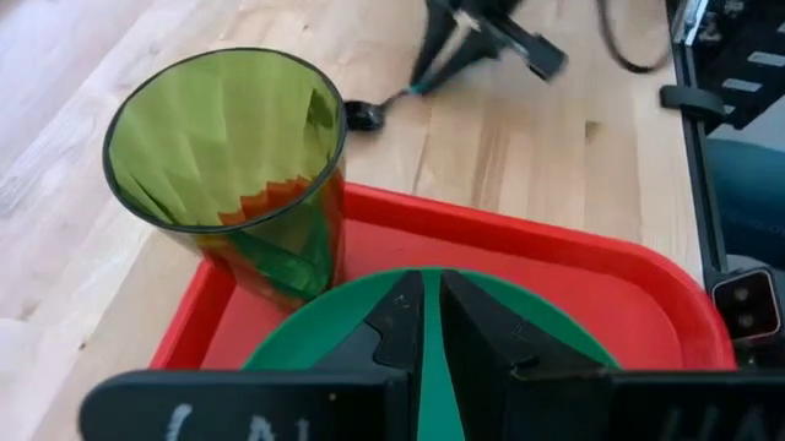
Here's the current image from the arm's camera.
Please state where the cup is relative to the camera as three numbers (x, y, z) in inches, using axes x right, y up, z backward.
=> [-3.4, 1.2, -7.8]
